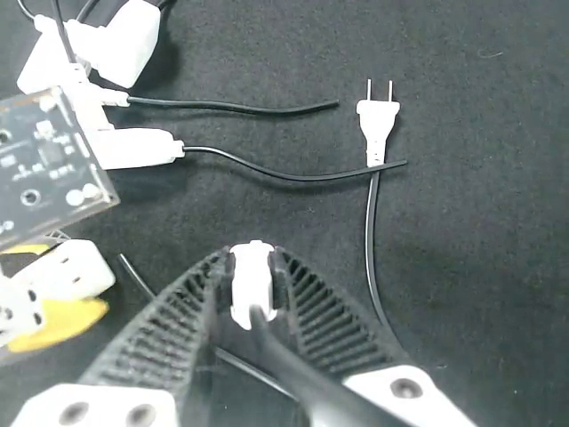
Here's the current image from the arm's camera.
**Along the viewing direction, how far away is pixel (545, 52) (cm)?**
Around 24.9 centimeters

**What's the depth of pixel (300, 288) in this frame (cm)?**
Around 11.2 centimeters

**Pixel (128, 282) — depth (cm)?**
Around 22.8 centimeters

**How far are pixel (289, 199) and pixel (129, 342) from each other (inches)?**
Around 6.1 inches

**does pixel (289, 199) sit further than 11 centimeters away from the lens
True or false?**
True

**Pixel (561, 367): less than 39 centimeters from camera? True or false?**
True

